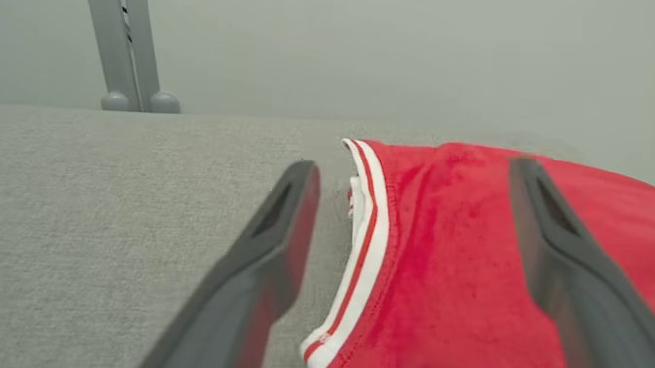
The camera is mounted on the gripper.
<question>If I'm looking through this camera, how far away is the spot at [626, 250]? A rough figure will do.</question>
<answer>Estimated at 22 centimeters.</answer>
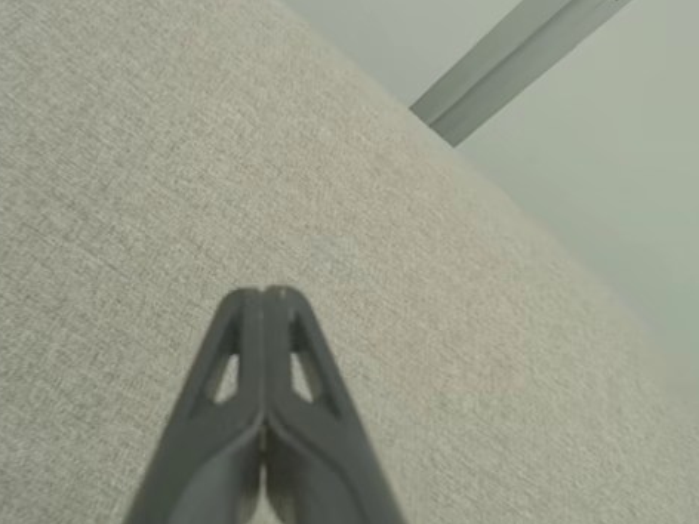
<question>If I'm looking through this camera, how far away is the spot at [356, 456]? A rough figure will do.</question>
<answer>Estimated at 8 centimeters.</answer>
